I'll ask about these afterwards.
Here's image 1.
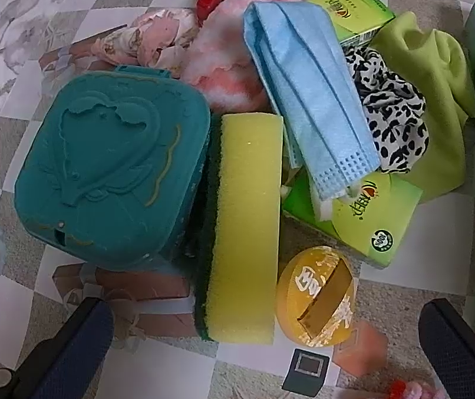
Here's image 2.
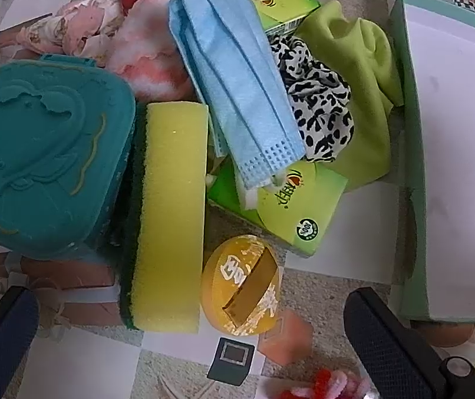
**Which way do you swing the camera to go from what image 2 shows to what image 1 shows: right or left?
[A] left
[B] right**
A

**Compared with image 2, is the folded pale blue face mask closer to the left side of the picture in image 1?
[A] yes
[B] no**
B

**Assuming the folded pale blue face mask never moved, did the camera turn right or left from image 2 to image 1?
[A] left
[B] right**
A

